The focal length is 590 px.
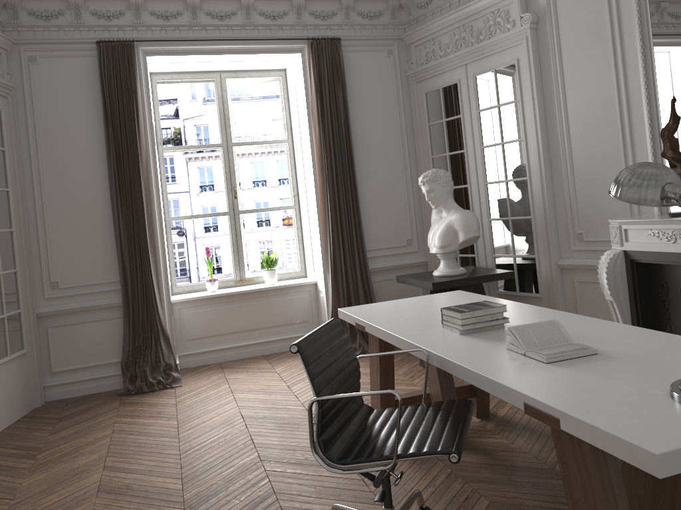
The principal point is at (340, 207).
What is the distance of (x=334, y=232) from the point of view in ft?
19.0

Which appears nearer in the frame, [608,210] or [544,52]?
[608,210]

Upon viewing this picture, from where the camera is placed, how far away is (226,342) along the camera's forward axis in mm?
5924

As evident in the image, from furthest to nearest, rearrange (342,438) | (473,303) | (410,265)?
(410,265)
(473,303)
(342,438)

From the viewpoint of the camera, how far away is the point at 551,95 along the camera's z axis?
4.78m

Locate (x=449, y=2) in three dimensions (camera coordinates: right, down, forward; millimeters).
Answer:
(1045, -1956, 5617)

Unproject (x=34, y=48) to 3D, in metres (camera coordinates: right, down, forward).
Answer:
(-2.70, -1.40, 5.18)

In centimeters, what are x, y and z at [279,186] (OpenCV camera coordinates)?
(-96, -33, 931)

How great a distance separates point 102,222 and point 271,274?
68.8 inches

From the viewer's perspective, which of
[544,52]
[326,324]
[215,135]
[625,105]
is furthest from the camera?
[215,135]

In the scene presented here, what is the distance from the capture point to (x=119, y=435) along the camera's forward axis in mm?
4058

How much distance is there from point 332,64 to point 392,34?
775mm

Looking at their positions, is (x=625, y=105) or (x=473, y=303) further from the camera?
(x=625, y=105)

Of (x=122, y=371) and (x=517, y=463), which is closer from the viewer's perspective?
(x=517, y=463)

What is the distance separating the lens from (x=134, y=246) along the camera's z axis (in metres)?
5.31

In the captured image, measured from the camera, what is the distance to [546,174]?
15.8 ft

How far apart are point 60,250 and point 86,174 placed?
71cm

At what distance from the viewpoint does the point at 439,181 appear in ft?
16.3

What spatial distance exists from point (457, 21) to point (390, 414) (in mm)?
4064

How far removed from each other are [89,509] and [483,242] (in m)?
3.78

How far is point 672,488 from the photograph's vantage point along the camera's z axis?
74.7 inches

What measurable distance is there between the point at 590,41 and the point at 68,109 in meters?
4.42

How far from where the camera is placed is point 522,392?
1885mm
